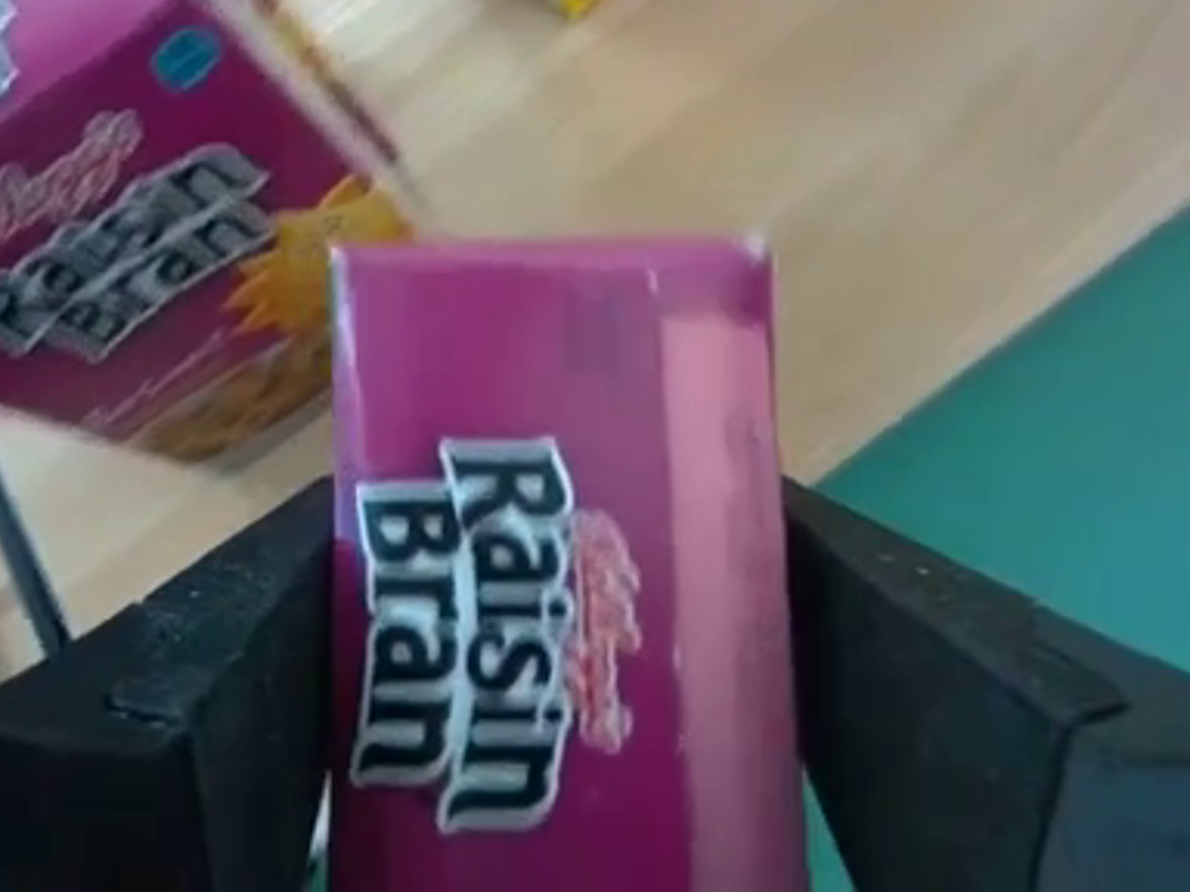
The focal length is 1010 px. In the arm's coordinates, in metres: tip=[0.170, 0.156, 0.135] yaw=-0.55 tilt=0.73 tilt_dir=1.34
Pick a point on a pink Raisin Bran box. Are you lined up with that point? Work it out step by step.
Pink Raisin Bran box: at (556, 555)
Spot straight below the gripper: (557, 519)
Gap right in the picture ≈ 0.004 m
Gap up in the picture ≈ -0.007 m
Picture right, in the arm's axes = (cos(yaw), sin(yaw)) = (cos(-0.55), sin(-0.55)) = (0.853, -0.523)
Picture up, in the arm's axes = (-sin(yaw), cos(yaw)) = (0.523, 0.853)
Move = gap right × picture right + gap up × picture up = 0.004 × (0.853, -0.523) + (-0.007) × (0.523, 0.853) = (0.000, -0.008) m
New position = tip + move = (0.170, 0.156) + (0.000, -0.008) = (0.170, 0.148) m
Length of the move = √(0.000² + (-0.008)²) = 0.008 m
Lined up (within 0.02 m)? 0.008 < 0.02, so yes
